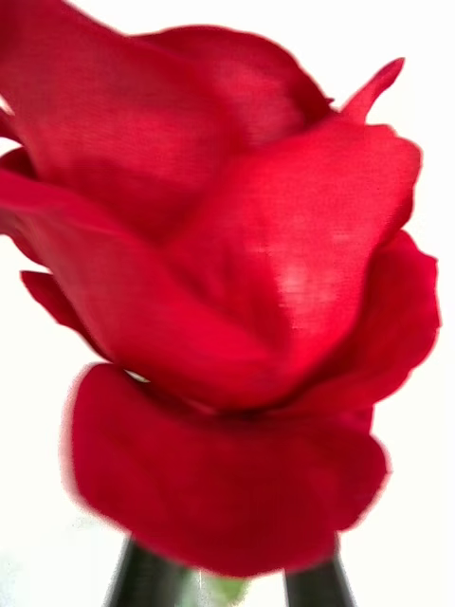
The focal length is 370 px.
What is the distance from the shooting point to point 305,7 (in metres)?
0.108

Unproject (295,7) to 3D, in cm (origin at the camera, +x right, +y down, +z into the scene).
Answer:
(2.1, -8.7, 10.8)

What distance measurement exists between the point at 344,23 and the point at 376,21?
1.0cm

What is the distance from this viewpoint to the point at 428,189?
0.110 meters

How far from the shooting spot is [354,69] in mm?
109

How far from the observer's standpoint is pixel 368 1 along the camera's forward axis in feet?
0.353

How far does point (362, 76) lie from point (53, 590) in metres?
0.169

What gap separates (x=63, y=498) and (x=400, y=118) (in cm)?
14.5

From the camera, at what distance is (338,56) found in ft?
0.357

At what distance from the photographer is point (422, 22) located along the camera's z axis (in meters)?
0.111

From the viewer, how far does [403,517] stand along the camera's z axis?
109mm

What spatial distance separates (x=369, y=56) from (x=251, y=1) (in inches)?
1.49

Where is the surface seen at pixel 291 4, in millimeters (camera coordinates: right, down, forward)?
(20, -88, 107)

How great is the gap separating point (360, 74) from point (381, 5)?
2.2 cm

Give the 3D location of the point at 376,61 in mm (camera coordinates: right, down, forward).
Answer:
(46, -73, 110)

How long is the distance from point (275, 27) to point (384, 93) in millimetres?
37

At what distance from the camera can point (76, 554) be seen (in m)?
0.100

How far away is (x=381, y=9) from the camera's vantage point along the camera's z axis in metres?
0.110
